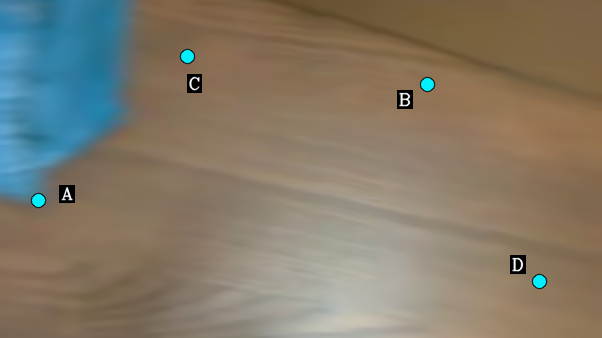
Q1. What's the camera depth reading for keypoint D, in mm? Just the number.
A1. 466

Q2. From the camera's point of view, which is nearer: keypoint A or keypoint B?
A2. keypoint A

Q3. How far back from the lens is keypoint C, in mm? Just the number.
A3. 479

